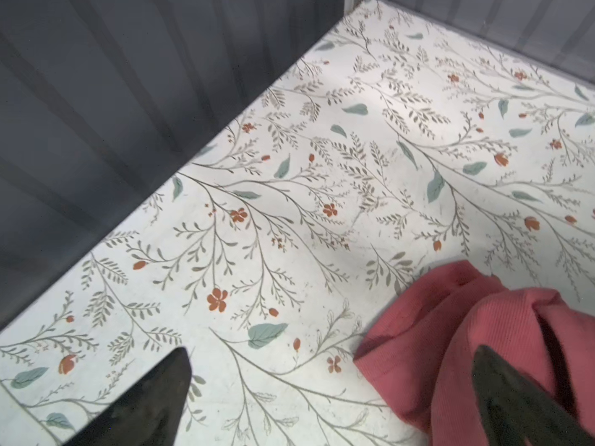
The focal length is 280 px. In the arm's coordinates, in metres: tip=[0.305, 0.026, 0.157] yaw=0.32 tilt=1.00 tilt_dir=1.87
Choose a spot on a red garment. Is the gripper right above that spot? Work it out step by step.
Red garment: pixel (401, 359)
Where the gripper would land: (322, 374)
Error right in the image ~ 0.058 m
Error up in the image ~ 0.008 m
Image right, in the arm's axes = (cos(yaw), sin(yaw)) = (cos(0.32), sin(0.32)) = (0.949, 0.315)
Image up, in the arm's axes = (-sin(yaw), cos(yaw)) = (-0.315, 0.949)
Move = error right * image right + error up * image up = 0.058 * (0.949, 0.315) + 0.008 * (-0.315, 0.949) = (0.053, 0.026) m
New position = tip + move = (0.305, 0.026) + (0.053, 0.026) = (0.358, 0.052) m
Length of the move = sqrt(0.053**2 + 0.026**2) = 0.059 m
Lined up (within 0.02 m)? 0.059 >= 0.02, so no
